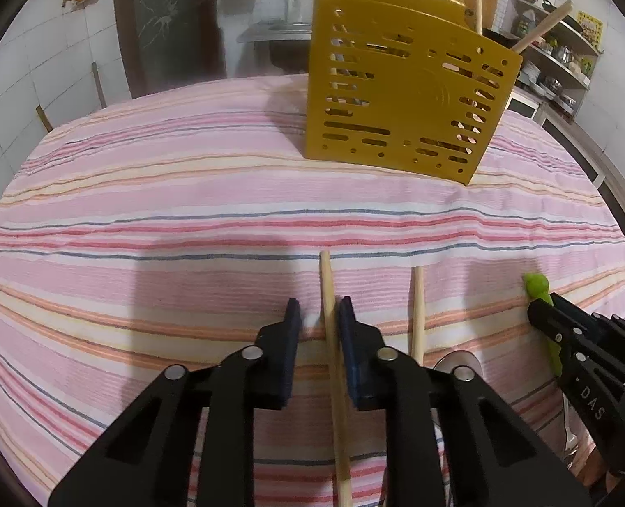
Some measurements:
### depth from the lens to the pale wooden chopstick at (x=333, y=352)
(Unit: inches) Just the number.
4.4

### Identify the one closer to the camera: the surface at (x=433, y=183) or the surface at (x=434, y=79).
surface at (x=434, y=79)

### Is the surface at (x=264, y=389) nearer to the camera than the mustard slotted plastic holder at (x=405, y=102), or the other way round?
surface at (x=264, y=389)

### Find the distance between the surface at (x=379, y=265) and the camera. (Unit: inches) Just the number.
5.5

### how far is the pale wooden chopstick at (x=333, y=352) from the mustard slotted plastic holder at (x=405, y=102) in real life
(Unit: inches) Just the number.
6.5

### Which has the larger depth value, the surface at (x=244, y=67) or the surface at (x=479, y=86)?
surface at (x=244, y=67)

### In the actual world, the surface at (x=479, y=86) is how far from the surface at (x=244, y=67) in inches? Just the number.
57.4

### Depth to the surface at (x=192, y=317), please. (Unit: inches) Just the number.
4.7

